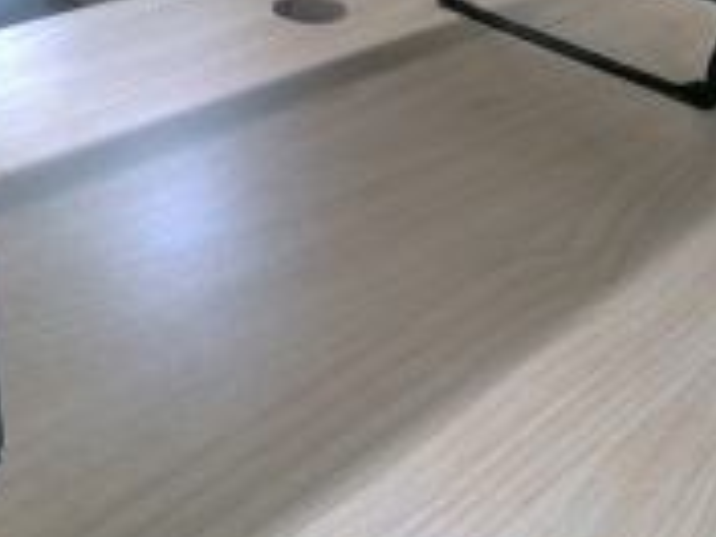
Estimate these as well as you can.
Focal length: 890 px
Euclidean point [425, 494]–the wooden table at [339, 364] = 77 mm
closest to lens, point [120, 189] or the wooden table at [339, 364] = the wooden table at [339, 364]
point [408, 400] depth from viewpoint = 377 mm
